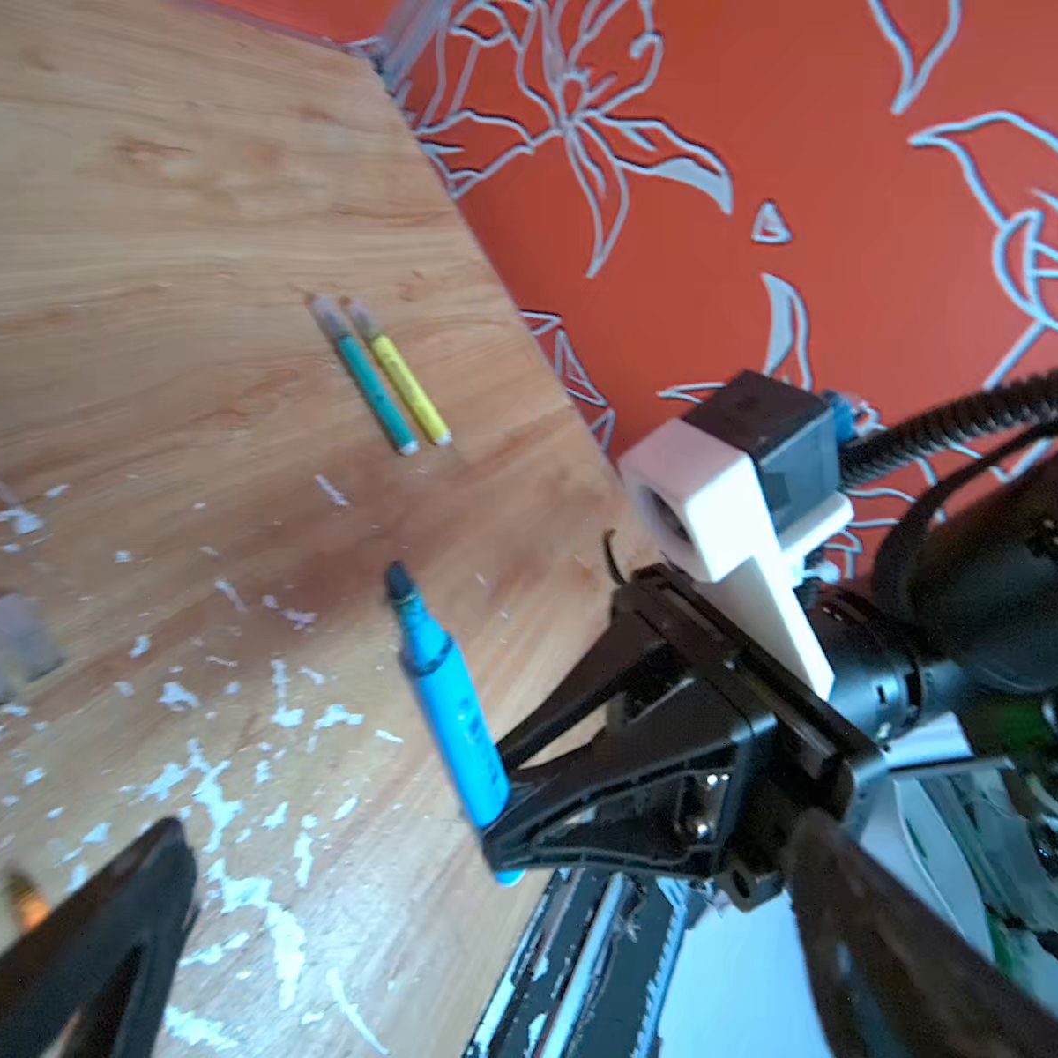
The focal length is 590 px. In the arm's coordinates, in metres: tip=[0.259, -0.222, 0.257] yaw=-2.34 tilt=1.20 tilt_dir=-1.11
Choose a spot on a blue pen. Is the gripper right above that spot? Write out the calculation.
Blue pen: at (435, 666)
Going straight down, the gripper lands at: (94, 918)
Error right in the picture ≈ 0.013 m
Error up in the picture ≈ 0.040 m
Picture right, in the arm's axes = (cos(yaw), sin(yaw)) = (cos(-2.34), sin(-2.34)) = (-0.696, -0.718)
Picture up, in the arm's axes = (-sin(yaw), cos(yaw)) = (0.718, -0.696)
Move = error right · picture right + error up · picture up = 0.013 · (-0.696, -0.718) + 0.040 · (0.718, -0.696) = (0.020, -0.037) m
New position = tip + move = (0.259, -0.222) + (0.020, -0.037) = (0.279, -0.259) m
Distance to move = √(0.020² + (-0.037)²) = 0.042 m
Lined up (within 0.02 m)? 0.042 ≥ 0.02, so no
